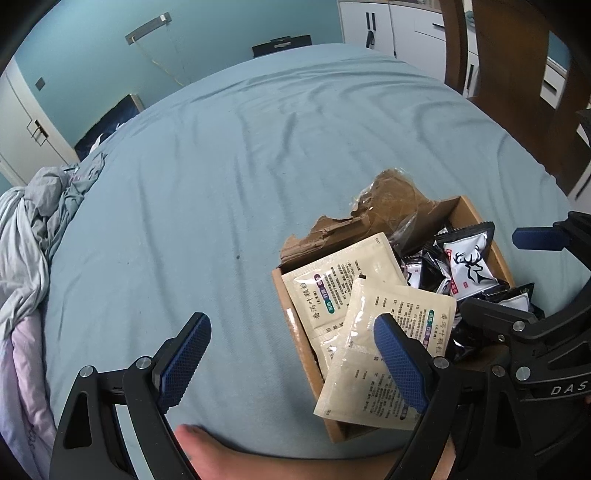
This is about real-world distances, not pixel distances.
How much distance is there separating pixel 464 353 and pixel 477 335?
1.4cm

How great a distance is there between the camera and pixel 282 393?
18.4 cm

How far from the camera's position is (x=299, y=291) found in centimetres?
14.4

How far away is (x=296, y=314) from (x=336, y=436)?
8.8 centimetres

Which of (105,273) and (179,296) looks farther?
(105,273)

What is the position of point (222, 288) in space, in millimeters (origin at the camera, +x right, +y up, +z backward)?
(-77, -39, -240)

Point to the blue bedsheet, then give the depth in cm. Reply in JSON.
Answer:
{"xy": [221, 177], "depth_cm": 31.9}

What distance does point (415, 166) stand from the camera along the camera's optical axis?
269 mm

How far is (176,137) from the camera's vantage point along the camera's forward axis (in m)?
0.421

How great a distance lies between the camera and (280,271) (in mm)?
156

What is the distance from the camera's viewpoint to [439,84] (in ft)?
1.267

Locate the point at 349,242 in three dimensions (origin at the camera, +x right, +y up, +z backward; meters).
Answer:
(0.039, 0.007, -0.155)

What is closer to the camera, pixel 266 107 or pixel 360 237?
pixel 360 237

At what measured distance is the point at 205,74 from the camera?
1.207 metres

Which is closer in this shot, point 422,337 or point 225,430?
point 422,337

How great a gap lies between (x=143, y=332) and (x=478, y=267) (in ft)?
1.120

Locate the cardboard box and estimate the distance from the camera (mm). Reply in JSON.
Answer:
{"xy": [295, 325], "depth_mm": 135}

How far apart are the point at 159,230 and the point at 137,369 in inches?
11.13

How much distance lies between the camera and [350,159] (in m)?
0.293
